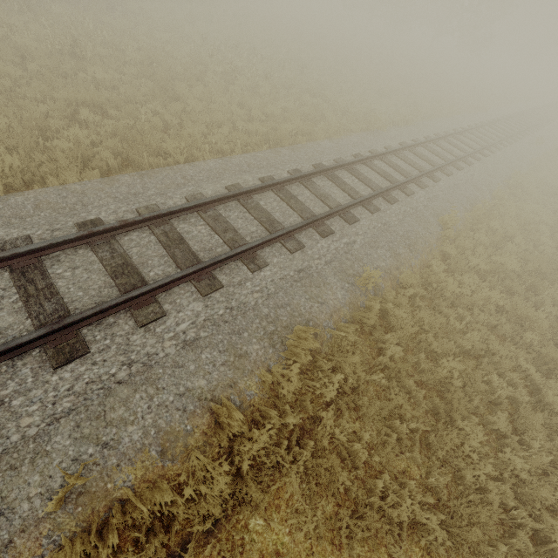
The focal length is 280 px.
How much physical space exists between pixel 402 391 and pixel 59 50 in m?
15.5

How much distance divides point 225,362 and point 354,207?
5.51 meters

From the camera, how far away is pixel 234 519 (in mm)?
3482

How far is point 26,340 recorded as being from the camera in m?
3.50

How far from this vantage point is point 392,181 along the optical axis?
931cm

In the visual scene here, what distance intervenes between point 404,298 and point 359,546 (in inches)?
173

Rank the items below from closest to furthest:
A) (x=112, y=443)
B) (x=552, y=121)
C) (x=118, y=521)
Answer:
1. (x=118, y=521)
2. (x=112, y=443)
3. (x=552, y=121)

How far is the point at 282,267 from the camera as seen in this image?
572cm

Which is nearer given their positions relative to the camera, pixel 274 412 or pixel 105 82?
pixel 274 412

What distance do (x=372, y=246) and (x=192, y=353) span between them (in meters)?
5.12

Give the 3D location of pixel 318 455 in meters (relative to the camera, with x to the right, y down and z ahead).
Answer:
(0.58, 2.60, 4.10)

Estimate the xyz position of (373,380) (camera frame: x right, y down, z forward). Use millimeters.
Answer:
(1837, 1972, 5418)

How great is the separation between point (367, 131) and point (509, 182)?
22.8 ft

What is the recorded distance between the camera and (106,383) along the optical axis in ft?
12.2

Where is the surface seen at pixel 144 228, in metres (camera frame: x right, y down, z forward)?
(-2.61, -0.97, 5.41)

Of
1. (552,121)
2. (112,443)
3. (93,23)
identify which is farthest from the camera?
(552,121)

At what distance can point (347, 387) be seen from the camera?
4648 millimetres

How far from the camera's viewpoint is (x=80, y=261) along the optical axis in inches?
182

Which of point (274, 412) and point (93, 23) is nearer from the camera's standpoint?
point (274, 412)

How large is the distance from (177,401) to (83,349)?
1.45 meters

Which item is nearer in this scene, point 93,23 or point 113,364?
point 113,364

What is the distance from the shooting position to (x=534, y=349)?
688 centimetres

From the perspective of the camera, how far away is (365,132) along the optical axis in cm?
1255
